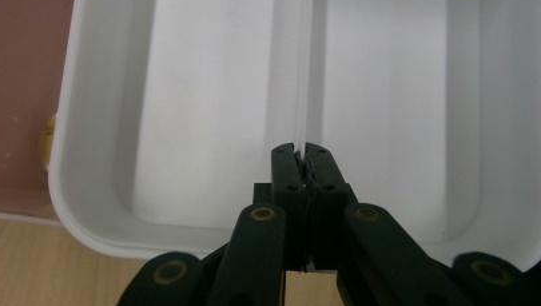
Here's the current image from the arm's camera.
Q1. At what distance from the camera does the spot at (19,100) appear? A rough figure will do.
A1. 27 cm

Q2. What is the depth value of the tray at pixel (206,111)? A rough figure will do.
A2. 19 cm

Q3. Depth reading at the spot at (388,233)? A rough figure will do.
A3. 7 cm

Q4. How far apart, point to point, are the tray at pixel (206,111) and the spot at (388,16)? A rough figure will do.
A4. 14 cm

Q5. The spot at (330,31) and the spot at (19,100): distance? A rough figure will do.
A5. 29 cm

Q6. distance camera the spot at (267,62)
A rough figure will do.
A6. 19 cm

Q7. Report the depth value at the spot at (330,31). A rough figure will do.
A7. 20 cm

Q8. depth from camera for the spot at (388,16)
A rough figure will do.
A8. 20 cm

